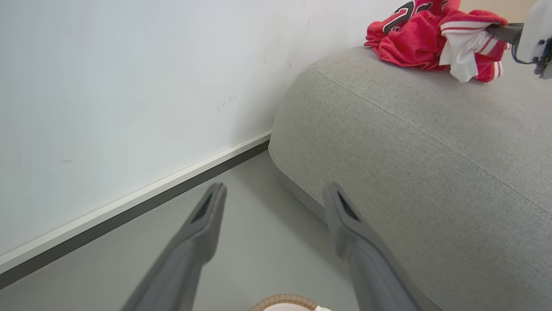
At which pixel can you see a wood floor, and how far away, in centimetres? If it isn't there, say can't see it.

can't see it

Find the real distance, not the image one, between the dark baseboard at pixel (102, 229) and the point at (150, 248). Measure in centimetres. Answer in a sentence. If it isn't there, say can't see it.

The distance separating the dark baseboard at pixel (102, 229) and the point at (150, 248) is roughly 10.0 centimetres.

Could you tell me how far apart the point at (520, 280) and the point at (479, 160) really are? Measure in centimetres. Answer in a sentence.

The point at (479, 160) lies at a distance from the point at (520, 280) of about 16.3 centimetres.

